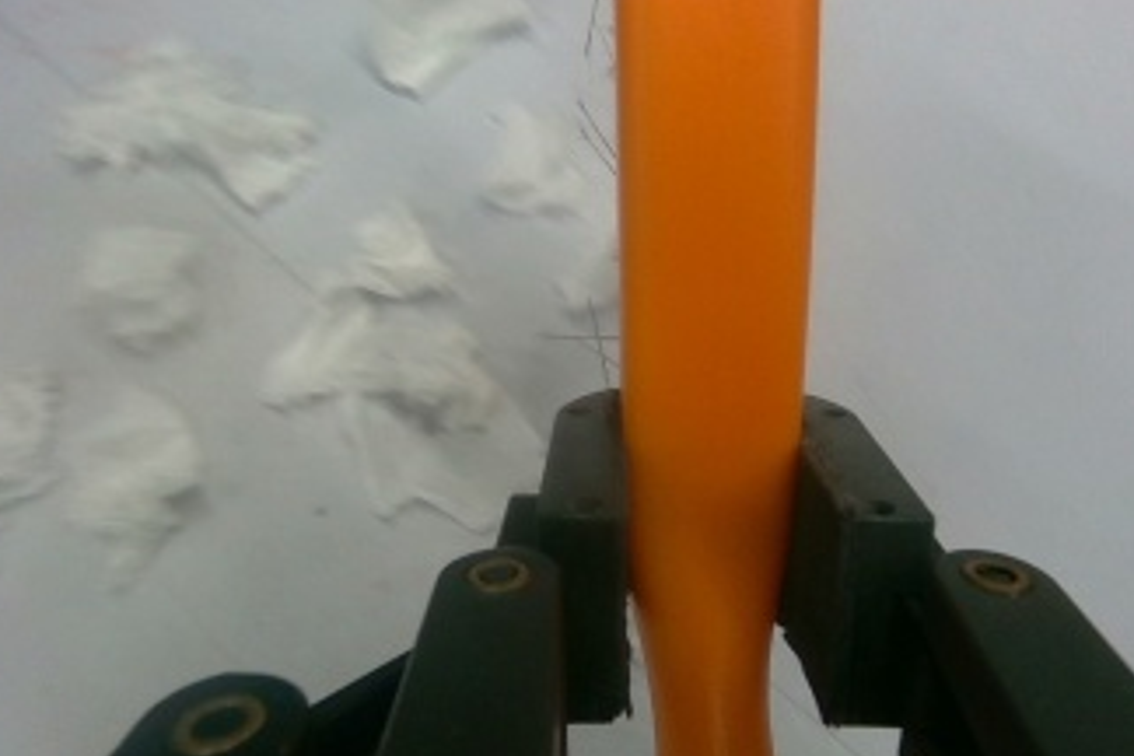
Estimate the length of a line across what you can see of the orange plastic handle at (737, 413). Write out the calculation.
Actual size ≈ 2.0 cm
Opposite edges: (624, 413), (799, 413)
Size in pixels = 799 − 624 = 175 px
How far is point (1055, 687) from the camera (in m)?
0.056
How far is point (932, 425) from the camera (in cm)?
22.1
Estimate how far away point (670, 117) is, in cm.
7.9
